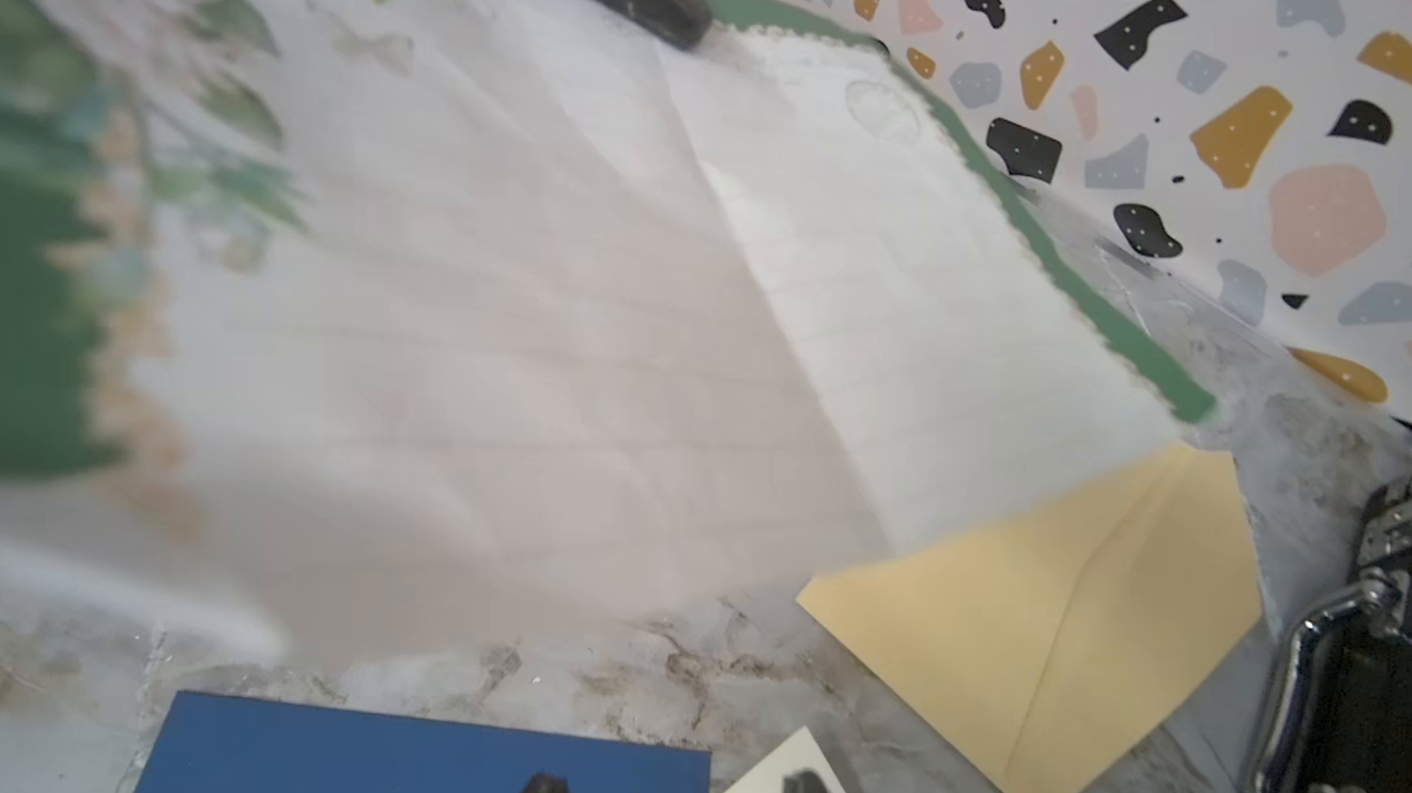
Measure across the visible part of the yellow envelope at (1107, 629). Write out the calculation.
Real size ≈ 15.5 cm
Edges: (911, 704), (1256, 574)
Apparent size = √((1256 - 911)² + (704 - 574)²) = 369 px
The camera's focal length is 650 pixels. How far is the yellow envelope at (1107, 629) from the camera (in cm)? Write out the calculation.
Distance from the camera = focal length × real size / apparent size = 650 × 15.5 / 369 = 27.3 cm
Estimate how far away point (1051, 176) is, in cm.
47.6
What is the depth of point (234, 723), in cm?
26.3
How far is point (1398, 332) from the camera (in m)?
0.378
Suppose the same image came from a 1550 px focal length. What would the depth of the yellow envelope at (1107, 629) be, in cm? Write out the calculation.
Distance from the camera = focal length × real size / apparent size = 1550 × 15.5 / 369 = 65.1 cm
